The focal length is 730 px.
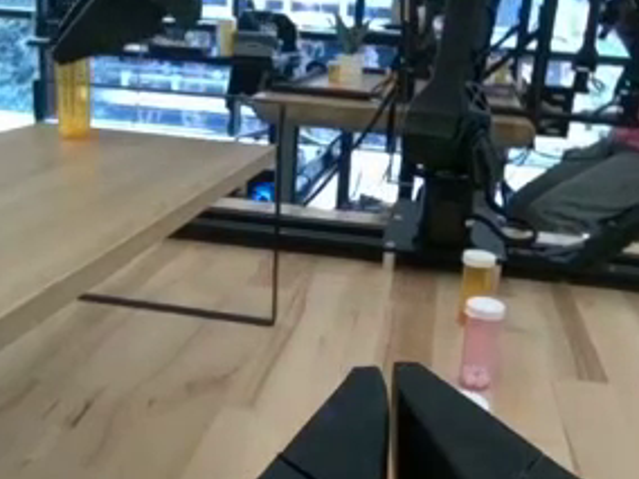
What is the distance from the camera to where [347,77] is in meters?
2.50

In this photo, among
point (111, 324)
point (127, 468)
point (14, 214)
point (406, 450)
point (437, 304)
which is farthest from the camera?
point (437, 304)

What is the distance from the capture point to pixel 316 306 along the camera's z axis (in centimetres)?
63.8

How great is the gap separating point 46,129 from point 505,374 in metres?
0.39

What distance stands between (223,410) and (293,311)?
0.567 ft

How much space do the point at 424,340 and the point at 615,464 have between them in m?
0.19

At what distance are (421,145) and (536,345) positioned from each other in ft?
0.79

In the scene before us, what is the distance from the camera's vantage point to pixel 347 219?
0.87 metres

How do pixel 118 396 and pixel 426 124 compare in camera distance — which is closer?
pixel 118 396

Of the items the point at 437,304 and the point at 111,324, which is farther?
the point at 437,304

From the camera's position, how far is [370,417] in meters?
0.08

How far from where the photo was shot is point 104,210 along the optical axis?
35.8 centimetres

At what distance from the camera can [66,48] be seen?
486 millimetres

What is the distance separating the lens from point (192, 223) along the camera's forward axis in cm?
79.5

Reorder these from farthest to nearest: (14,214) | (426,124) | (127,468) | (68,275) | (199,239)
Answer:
(199,239), (426,124), (127,468), (14,214), (68,275)

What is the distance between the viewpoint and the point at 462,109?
70.4cm

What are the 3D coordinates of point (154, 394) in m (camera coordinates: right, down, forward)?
(-0.109, 0.102, 0.474)

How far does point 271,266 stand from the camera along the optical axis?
72.5 centimetres

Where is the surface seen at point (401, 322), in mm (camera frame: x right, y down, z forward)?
(69, 71, 617)

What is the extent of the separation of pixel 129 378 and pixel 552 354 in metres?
0.32

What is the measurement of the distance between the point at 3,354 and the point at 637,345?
1.636 ft

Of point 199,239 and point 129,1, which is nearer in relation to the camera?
point 129,1

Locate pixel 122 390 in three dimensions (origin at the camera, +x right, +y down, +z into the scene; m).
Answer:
(-0.131, 0.100, 0.478)
